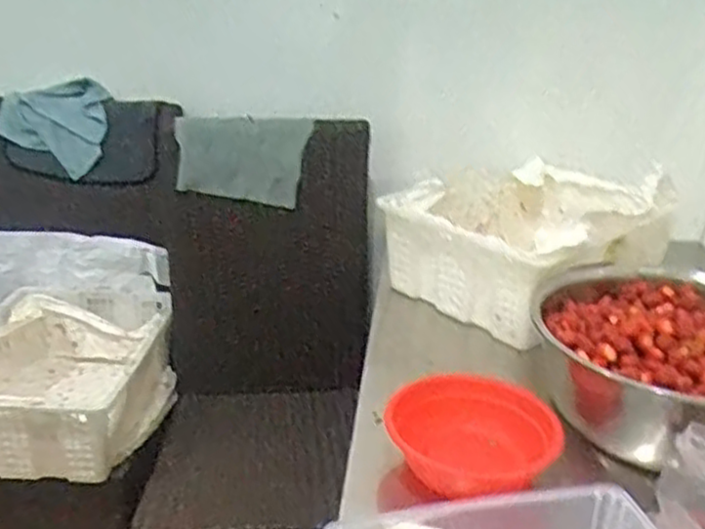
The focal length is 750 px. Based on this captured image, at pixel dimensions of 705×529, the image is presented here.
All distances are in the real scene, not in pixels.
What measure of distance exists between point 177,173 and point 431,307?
66.1 centimetres

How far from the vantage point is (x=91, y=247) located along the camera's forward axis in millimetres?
1608

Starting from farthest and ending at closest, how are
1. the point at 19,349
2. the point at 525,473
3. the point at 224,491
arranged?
the point at 19,349 > the point at 224,491 > the point at 525,473

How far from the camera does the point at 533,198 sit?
65.21 inches

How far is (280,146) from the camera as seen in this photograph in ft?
5.206

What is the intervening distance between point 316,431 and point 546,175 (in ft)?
2.418

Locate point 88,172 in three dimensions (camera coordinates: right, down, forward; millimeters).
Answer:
(-590, -206, 1680)

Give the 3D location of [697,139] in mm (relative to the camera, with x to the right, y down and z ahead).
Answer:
(744, -270, 1621)

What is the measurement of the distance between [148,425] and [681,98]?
1285 millimetres

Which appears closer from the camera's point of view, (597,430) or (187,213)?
(597,430)

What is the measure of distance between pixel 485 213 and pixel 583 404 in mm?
652

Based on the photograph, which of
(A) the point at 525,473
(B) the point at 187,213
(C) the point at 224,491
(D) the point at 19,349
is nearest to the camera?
(A) the point at 525,473

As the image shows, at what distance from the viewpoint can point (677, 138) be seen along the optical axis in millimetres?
1632

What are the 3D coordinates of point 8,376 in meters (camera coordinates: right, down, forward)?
(-0.688, 0.223, 1.503)

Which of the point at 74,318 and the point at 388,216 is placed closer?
the point at 388,216

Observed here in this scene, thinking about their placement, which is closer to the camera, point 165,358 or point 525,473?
point 525,473

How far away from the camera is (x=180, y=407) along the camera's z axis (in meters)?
1.571

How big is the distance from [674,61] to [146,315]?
1.259 m

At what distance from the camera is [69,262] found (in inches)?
63.42

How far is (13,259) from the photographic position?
5.287 ft

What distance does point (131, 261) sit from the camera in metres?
1.633

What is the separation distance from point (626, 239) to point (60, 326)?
1138mm

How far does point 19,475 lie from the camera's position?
127.9 cm
